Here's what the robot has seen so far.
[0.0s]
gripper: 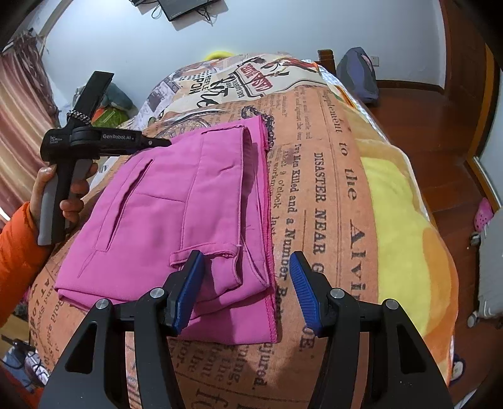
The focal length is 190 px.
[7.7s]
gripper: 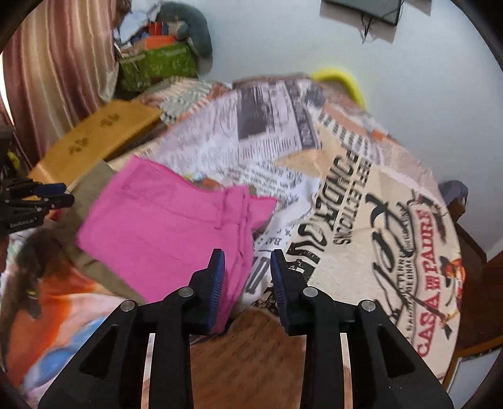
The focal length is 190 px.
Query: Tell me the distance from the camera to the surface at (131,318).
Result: Depth: 5.7 cm.
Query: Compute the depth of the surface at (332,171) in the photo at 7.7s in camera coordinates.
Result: That's 30.4 cm.
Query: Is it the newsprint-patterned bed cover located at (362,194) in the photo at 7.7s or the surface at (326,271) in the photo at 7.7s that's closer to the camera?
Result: Should be the surface at (326,271) in the photo at 7.7s.
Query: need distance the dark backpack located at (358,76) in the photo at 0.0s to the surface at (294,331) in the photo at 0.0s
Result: Roughly 151.3 cm.
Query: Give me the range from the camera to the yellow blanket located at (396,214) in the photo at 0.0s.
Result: The yellow blanket located at (396,214) in the photo at 0.0s sits about 13.6 cm away.
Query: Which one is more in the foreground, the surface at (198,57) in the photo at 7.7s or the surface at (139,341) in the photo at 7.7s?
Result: I'd say the surface at (139,341) in the photo at 7.7s.
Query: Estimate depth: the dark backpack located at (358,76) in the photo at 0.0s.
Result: Somewhere near 94.3 cm.
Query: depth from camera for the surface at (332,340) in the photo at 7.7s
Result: About 5.0 cm.
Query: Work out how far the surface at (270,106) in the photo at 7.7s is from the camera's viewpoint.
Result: It's roughly 35.7 cm from the lens.
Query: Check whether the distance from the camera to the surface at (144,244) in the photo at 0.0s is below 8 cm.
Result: no
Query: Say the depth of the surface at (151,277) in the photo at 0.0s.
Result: The surface at (151,277) in the photo at 0.0s sits about 11.7 cm away.
